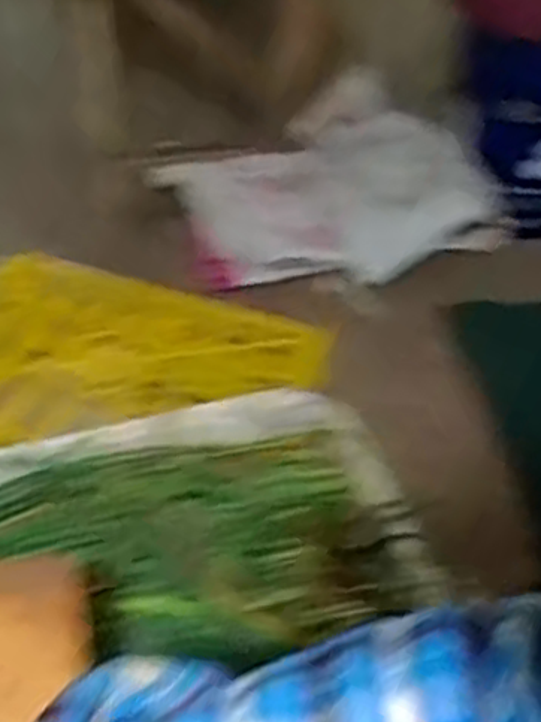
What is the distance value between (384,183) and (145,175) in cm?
38.8

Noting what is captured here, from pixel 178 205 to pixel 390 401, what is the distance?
47.9 centimetres

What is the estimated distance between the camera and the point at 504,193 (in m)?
1.666

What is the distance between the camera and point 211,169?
1.565 m

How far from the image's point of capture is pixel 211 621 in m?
0.721

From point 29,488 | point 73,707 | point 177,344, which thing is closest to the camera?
point 73,707

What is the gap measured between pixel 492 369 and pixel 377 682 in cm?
137.3

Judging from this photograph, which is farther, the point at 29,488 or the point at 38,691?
the point at 29,488

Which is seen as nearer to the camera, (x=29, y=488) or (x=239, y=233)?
(x=29, y=488)

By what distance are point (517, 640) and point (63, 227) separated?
1547 mm

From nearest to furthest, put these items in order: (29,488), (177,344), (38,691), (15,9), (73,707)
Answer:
(73,707) < (38,691) < (29,488) < (177,344) < (15,9)

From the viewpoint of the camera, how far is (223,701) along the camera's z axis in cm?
33.5

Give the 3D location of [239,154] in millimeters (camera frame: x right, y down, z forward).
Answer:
(-49, -320, 1553)

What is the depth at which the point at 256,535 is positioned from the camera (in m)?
0.835

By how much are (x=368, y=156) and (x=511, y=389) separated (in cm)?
45.8

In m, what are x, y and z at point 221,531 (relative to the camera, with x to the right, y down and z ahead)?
(-0.042, 0.148, 0.829)

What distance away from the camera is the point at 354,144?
62.75 inches

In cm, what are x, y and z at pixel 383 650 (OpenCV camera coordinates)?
(3.9, 9.9, 32.4)

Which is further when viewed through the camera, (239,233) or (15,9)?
(15,9)

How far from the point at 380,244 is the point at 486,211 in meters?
0.194

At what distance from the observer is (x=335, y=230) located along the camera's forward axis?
5.136 ft

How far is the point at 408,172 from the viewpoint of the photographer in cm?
156.1

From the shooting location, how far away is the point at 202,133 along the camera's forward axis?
1700mm
